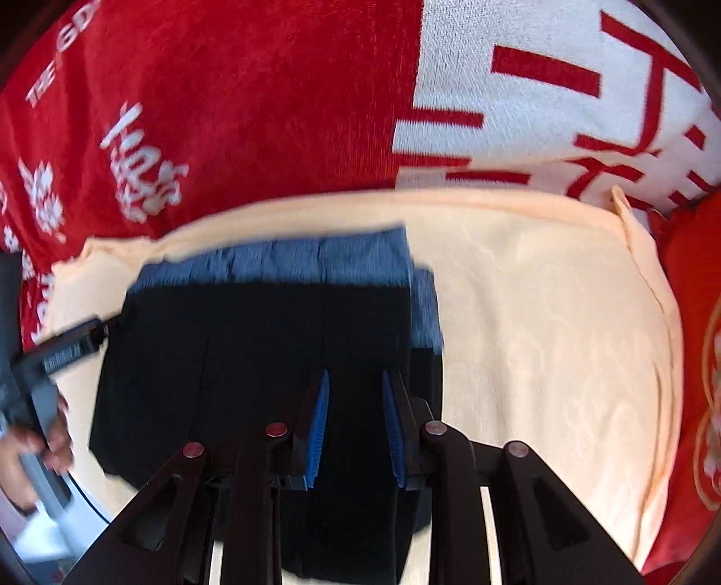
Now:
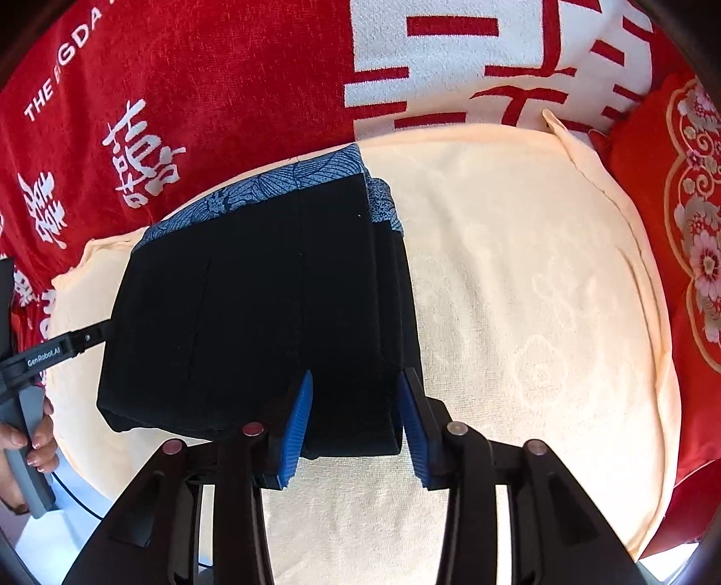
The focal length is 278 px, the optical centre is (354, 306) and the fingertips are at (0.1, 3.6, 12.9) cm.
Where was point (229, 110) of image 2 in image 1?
[243, 133]
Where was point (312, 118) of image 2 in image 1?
[349, 156]
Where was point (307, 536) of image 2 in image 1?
out of view
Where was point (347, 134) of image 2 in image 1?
[388, 180]
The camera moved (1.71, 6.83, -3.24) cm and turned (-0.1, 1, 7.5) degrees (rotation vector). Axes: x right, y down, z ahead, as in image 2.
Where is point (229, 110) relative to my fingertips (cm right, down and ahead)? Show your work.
In image 1: (243, 133)
Lens distortion: too large to triangulate
Estimated depth ≈ 19.1 cm
Right of the camera ≈ -11.6 cm
Down from the camera ≈ -18.2 cm
From the fingertips = (right, down, depth) - fingertips = (-11.6, -18.2, 19.1) - (0.1, 3.6, 12.9) = (-11.7, -21.8, 6.2) cm
Between the fingers? no
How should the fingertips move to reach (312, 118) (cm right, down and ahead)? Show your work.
In image 1: (349, 156)
Lens distortion: too large to triangulate
Estimated depth ≈ 21.5 cm
Right of the camera ≈ -3.9 cm
Down from the camera ≈ -17.7 cm
From the fingertips = (right, down, depth) - fingertips = (-3.9, -17.7, 21.5) - (0.1, 3.6, 12.9) = (-4.0, -21.3, 8.6) cm
Between the fingers? no
